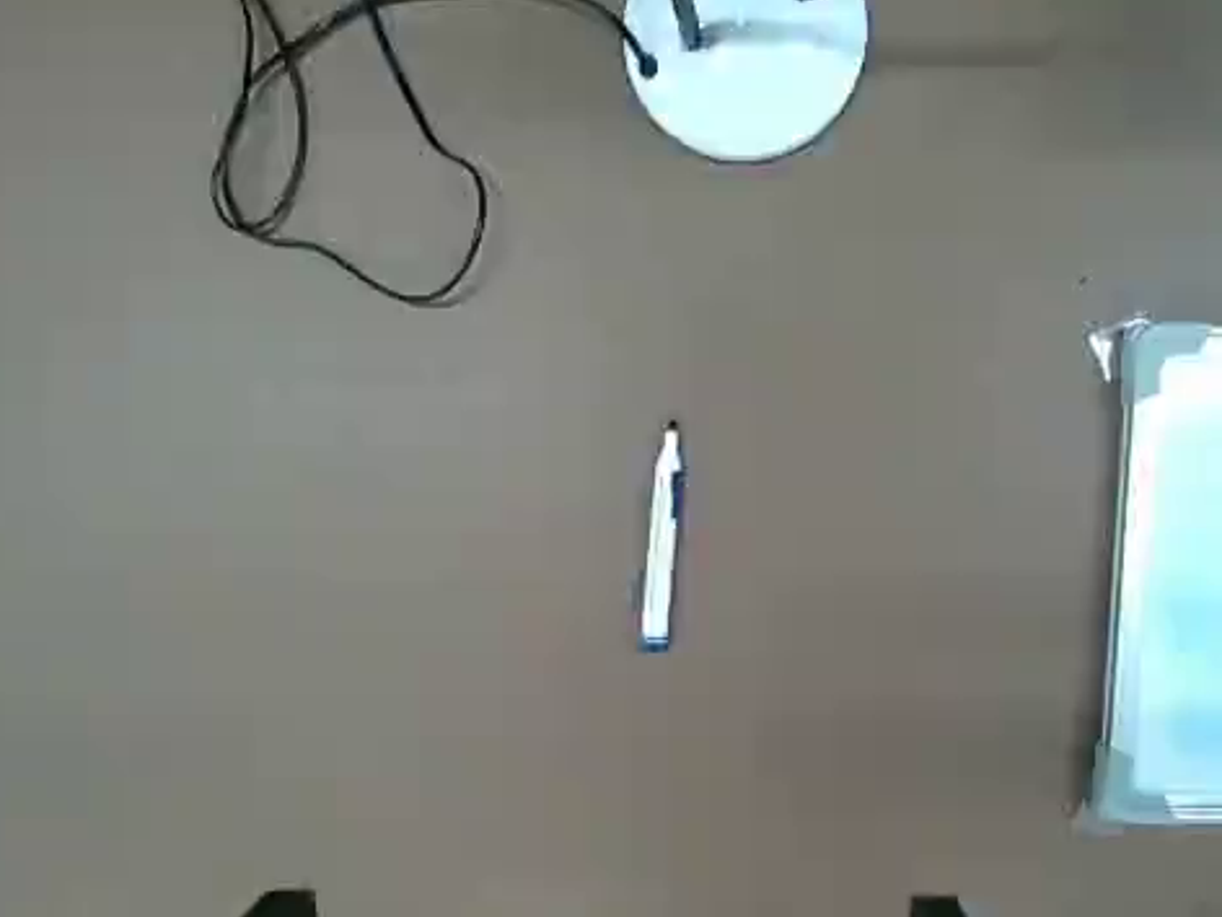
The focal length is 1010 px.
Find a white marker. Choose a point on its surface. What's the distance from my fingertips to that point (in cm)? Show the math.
Where the fingertips would meet: at (619, 910), depth ≈ 15.6 cm
White marker: at (671, 467), depth ≈ 60.0 cm
Forward = object depth - fingertip depth = 60.0 - 15.6 = 44.4 cm
Right of the fingertips ≈ 0.8 cm
Down from the fingertips ≈ -12.0 cm
Straight-line distance = √(forward² + right² + down²) = √(44.4² + 0.8² + (-12.0)²) = 46.0 cm
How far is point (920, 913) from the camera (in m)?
0.144
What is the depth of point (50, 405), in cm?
61.1
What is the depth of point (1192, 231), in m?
0.581
